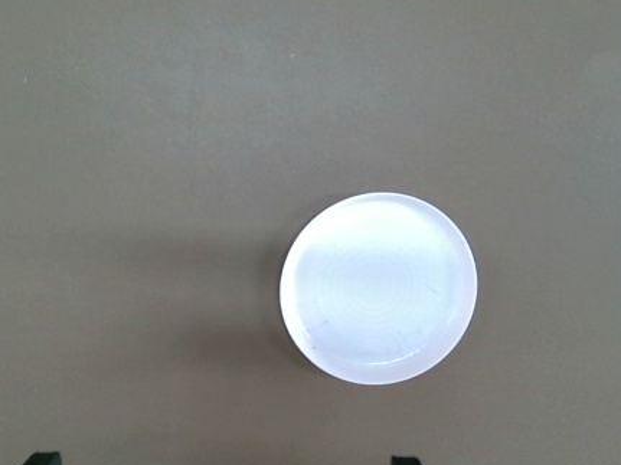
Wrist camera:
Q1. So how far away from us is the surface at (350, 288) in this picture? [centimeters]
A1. Approximately 54.0 centimeters.

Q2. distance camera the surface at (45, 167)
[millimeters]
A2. Approximately 501 millimeters.

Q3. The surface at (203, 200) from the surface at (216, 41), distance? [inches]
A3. Approximately 5.6 inches.

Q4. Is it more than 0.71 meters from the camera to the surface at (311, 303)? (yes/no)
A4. No.

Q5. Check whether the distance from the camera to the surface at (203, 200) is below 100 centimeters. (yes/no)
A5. Yes.

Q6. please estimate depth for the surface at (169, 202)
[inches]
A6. Approximately 20.3 inches.

